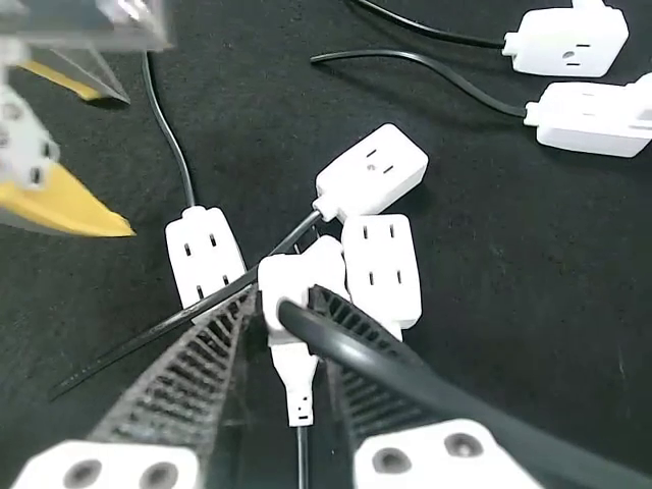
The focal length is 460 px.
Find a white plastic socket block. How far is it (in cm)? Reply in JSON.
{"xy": [383, 167], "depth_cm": 21.4}
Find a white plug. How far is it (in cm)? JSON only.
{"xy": [576, 41], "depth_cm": 23.2}
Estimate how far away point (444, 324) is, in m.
0.204
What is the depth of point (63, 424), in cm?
19.8
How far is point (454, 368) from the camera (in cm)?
19.7
